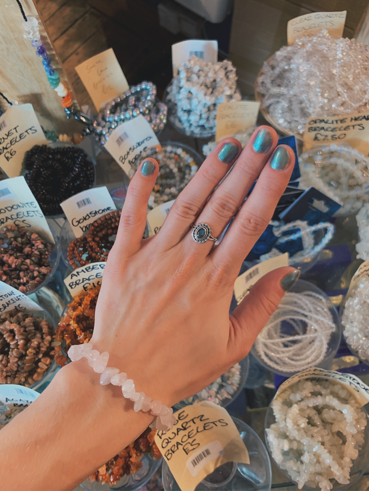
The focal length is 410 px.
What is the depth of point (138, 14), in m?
0.531
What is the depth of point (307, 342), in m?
0.391
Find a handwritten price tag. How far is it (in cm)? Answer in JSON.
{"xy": [103, 77], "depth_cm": 45.1}
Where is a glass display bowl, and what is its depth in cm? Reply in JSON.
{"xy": [302, 327], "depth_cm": 40.8}
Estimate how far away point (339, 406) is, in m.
0.346
